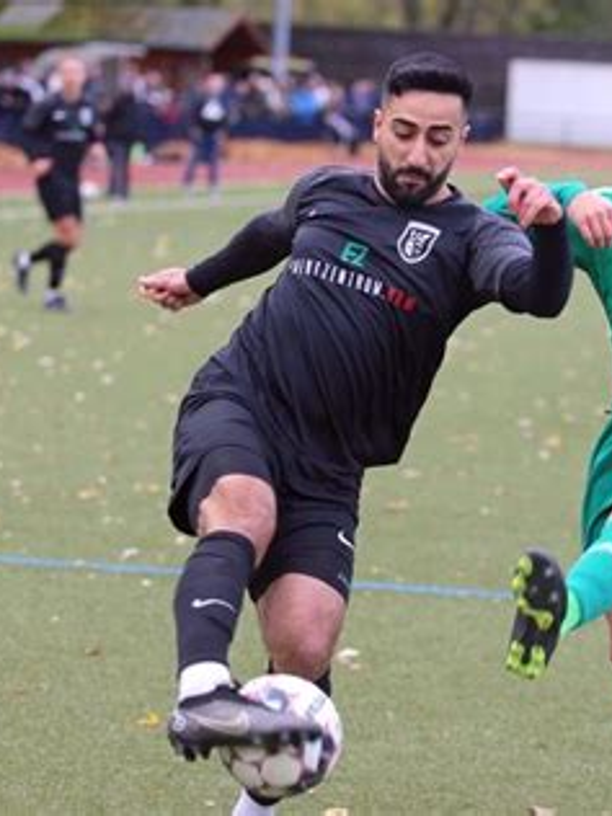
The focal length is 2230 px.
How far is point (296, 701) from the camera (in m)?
5.012
